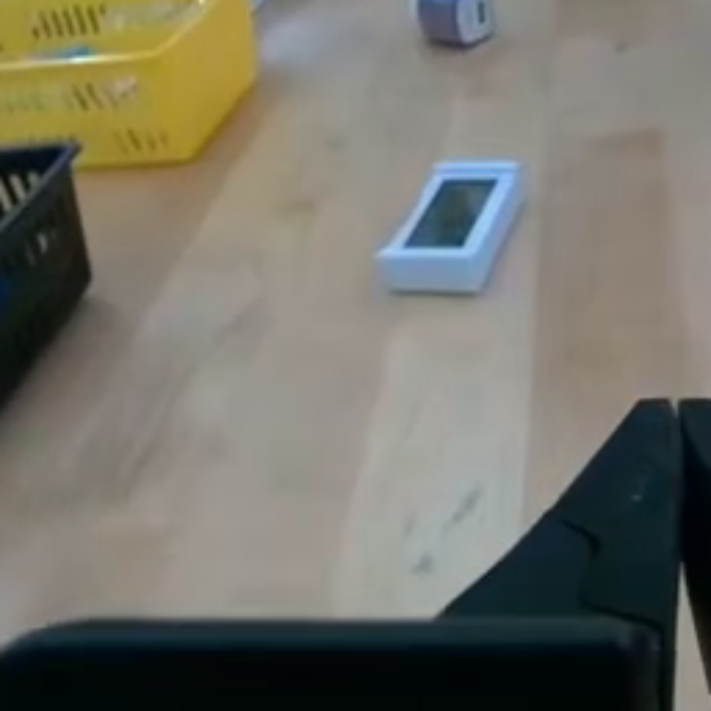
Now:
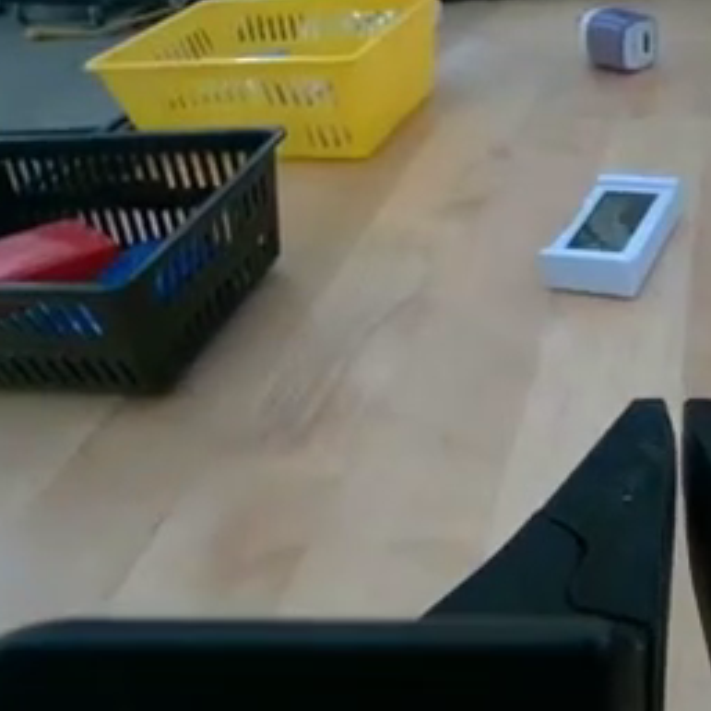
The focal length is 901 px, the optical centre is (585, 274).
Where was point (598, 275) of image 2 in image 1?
[441, 273]
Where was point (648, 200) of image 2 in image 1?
[488, 186]
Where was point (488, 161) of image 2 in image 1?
[320, 154]
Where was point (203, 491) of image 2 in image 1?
[14, 563]
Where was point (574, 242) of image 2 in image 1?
[413, 239]
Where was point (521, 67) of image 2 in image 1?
[353, 47]
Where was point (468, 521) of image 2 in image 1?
[313, 561]
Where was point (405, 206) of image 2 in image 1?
[232, 211]
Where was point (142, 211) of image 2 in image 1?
out of view
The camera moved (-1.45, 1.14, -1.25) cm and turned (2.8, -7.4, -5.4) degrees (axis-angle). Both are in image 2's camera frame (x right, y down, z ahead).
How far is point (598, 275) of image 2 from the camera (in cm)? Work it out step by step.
In image 1: (441, 273)
Lens distortion: small
With the camera's turn undone = (441, 273) rotated by (-2.8, 7.4, 5.4) degrees = (557, 309)
Shift in x = 557 - 598 = -41 px
Pixels from centre = 557 - 585 = -28 px
Depth = (focal length · move right - pixels from centre · move ahead) / shift = (901 · (-1.45) - (-28) · (-1.25)) / (-41) = (-1306.45 - 35) / (-41) = -1341.45 / (-41) = 32.7 cm
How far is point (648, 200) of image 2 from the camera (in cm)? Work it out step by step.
In image 1: (488, 186)
Lens distortion: small
With the camera's turn undone = (488, 186) rotated by (-2.8, 7.4, 5.4) degrees = (611, 227)
Shift in x = 611 - 648 = -37 px
Pixels from centre = 611 - 585 = 26 px
Depth = (focal length · move right - pixels from centre · move ahead) / shift = (901 · (-1.45) - 26 · (-1.25)) / (-37) = (-1306.45 - (-32.5)) / (-37) = -1273.95 / (-37) = 34.4 cm
